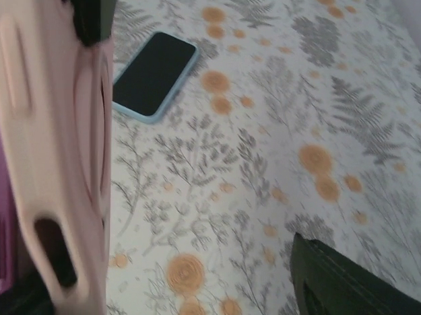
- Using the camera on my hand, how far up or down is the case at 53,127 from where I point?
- 2.0 in up
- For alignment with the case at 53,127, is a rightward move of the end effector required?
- nope
